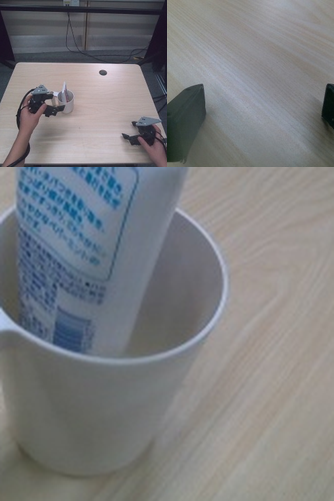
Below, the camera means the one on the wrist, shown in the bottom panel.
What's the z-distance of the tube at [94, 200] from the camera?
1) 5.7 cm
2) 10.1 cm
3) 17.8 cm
2) 10.1 cm
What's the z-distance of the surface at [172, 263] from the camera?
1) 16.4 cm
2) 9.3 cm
1) 16.4 cm
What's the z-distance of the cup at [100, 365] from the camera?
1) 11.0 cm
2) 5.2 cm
1) 11.0 cm
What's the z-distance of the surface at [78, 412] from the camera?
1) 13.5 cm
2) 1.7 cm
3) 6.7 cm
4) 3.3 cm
1) 13.5 cm
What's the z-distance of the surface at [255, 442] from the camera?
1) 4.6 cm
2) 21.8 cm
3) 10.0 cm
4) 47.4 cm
2) 21.8 cm
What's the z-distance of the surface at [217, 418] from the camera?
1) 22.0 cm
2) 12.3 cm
1) 22.0 cm
